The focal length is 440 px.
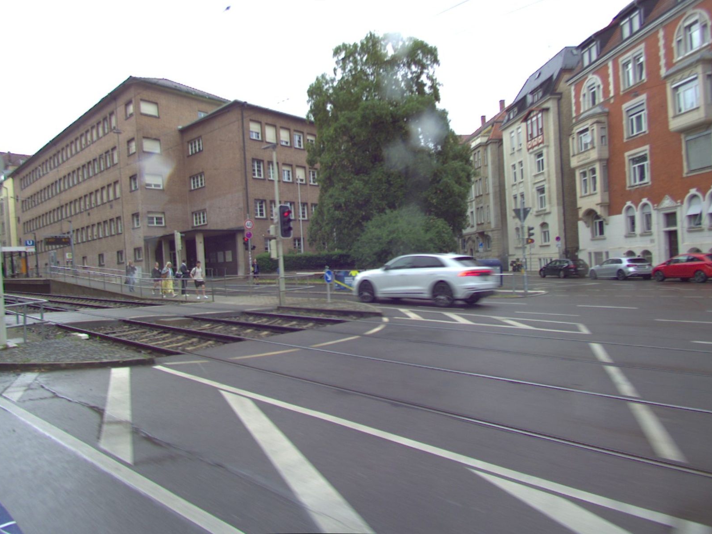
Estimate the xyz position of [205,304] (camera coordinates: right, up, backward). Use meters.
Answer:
(-5.53, -1.33, -15.96)

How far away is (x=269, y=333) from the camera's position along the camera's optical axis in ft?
33.3

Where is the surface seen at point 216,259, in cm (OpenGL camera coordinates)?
(-1269, 69, -3949)

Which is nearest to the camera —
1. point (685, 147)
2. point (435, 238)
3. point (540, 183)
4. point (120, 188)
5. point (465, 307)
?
point (465, 307)

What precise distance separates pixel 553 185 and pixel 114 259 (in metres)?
43.5

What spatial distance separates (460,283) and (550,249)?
35.7 metres

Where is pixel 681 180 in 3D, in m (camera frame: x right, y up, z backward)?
(20.67, 5.40, -29.94)

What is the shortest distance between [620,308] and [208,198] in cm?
3500

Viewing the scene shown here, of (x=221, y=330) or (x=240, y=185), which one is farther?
(x=240, y=185)

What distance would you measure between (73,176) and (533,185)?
169ft

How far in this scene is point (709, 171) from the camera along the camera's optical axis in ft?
92.1

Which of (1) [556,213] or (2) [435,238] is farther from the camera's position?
(1) [556,213]

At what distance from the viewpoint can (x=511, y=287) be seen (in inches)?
494

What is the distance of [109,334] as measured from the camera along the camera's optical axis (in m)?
9.87

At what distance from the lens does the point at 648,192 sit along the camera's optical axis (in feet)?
107

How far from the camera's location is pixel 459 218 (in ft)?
83.1

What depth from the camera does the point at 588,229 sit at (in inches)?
1544

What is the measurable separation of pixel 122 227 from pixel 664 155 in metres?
44.5

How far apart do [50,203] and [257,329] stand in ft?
197

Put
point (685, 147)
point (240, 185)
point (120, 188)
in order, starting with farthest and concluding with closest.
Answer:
point (120, 188) → point (240, 185) → point (685, 147)

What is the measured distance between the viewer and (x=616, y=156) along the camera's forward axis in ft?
117

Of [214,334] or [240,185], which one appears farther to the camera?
[240,185]

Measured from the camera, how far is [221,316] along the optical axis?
13.4 meters
